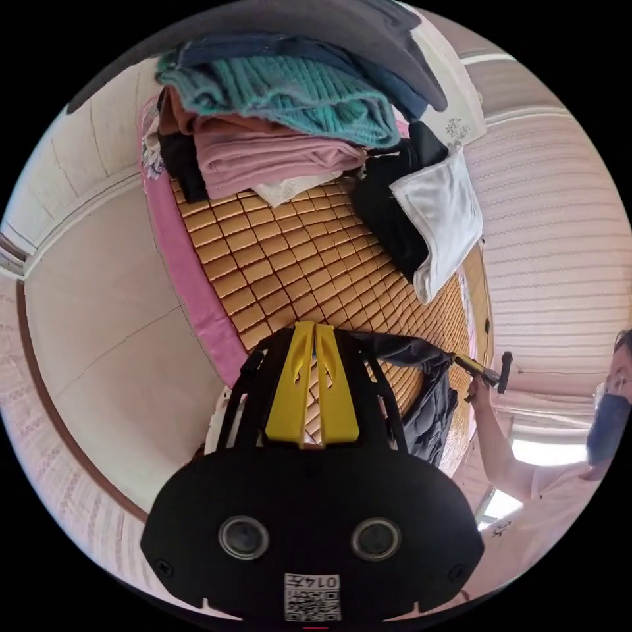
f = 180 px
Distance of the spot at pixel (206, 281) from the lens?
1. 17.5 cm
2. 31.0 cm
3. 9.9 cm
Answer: 1
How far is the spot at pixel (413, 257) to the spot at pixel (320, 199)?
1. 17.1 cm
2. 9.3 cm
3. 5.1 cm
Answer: 1
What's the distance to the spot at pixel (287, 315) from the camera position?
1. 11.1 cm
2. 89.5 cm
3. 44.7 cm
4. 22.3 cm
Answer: 4
